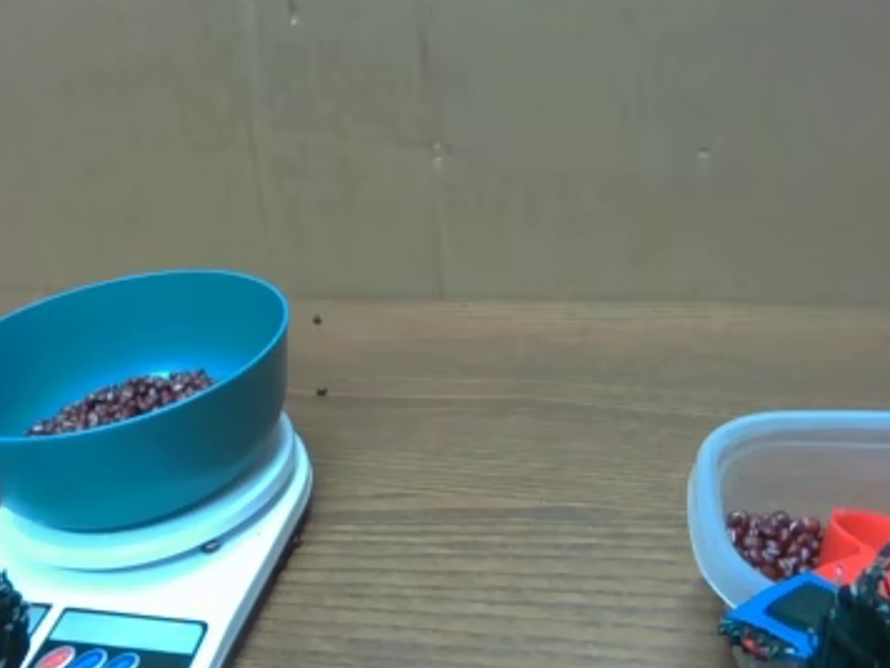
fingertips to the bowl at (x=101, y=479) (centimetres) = 26.3
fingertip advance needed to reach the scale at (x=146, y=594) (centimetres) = 19.0
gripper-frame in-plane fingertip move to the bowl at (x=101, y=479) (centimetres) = left: 13.1; down: 11.8
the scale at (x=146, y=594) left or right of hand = left
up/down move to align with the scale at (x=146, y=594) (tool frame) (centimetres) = down: 17.3
